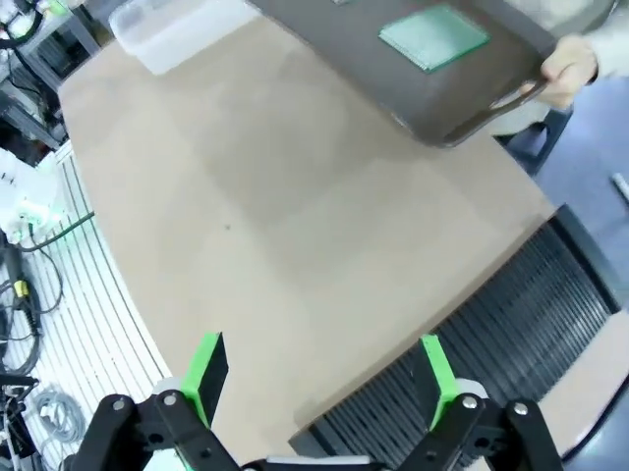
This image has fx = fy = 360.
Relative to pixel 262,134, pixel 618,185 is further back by 775mm.
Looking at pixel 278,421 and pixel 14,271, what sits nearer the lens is pixel 278,421.
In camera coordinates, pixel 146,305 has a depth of 481mm.
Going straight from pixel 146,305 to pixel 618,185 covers 2009mm.
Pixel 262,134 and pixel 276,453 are 464mm apart.
